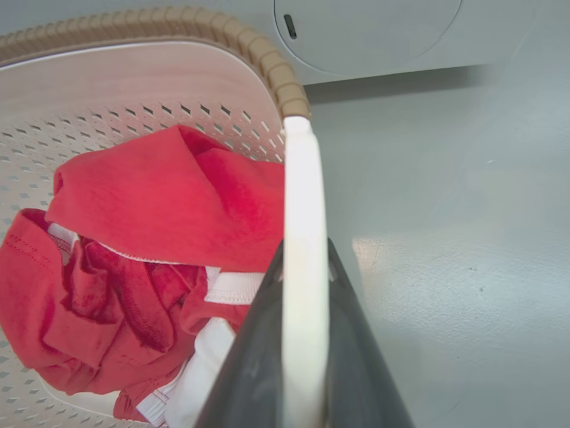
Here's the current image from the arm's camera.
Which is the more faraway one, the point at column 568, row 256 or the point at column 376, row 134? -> point at column 376, row 134
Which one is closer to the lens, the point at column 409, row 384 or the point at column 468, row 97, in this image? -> point at column 409, row 384
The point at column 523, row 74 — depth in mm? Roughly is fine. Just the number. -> 211
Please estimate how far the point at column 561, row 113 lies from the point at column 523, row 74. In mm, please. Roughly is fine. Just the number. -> 42
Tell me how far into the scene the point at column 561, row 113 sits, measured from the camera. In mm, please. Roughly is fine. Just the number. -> 194
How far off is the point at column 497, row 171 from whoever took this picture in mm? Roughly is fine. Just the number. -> 200
